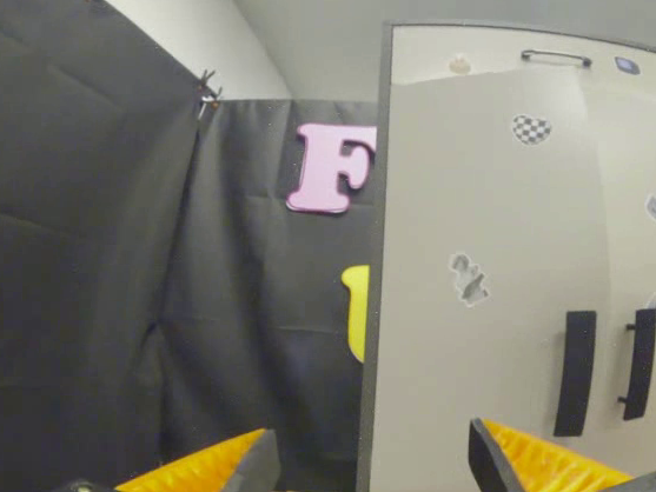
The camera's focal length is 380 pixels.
Where in the image do you see a cabinet, and how far from the camera (in millimeters)? Format: JSON
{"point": [538, 306], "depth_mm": 394}

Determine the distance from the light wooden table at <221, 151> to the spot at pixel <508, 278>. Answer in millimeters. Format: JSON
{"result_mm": null}

